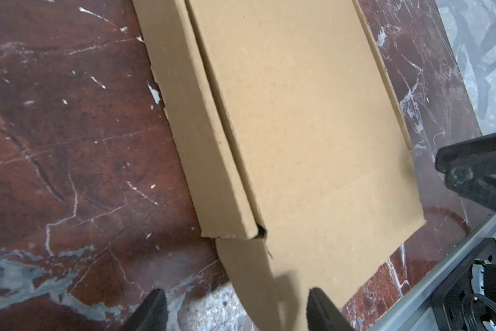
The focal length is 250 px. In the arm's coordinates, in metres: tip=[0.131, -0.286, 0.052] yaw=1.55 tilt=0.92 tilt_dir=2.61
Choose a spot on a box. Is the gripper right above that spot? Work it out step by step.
Box: pixel (252, 286)
Going straight down, the gripper lands at: (194, 286)
Offset right in the picture: about 0.014 m
Offset up in the picture: about 0.002 m
Picture right, in the arm's axes = (cos(yaw), sin(yaw)) = (cos(1.55), sin(1.55)) = (0.021, 1.000)
Picture up, in the arm's axes = (-sin(yaw), cos(yaw)) = (-1.000, 0.021)
Move = offset right * picture right + offset up * picture up = 0.014 * (0.021, 1.000) + 0.002 * (-1.000, 0.021) = (-0.002, 0.014) m
Goal = tip + move = (0.131, -0.286) + (-0.002, 0.014) = (0.129, -0.272) m
Distance to move = sqrt((-0.002)^2 + 0.014^2) = 0.014 m
Lined up (within 0.02 m)? 0.014 < 0.02, so yes
